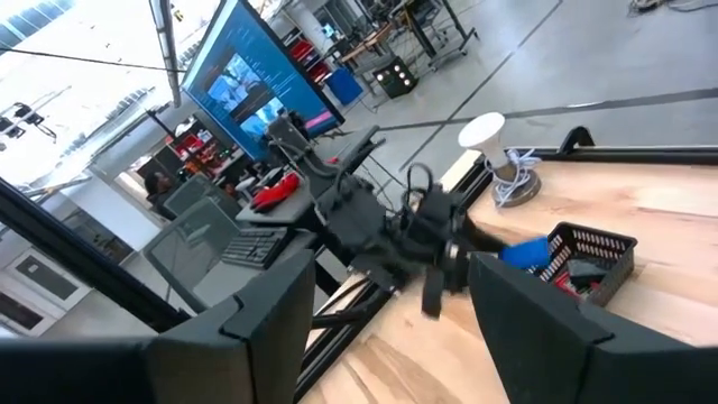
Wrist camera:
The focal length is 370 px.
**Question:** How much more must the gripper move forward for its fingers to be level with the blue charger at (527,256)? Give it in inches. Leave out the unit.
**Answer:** 11.0

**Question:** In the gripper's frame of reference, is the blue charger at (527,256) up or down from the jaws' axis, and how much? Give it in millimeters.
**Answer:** 150 down

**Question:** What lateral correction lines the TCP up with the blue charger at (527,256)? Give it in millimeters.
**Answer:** 184 to the right

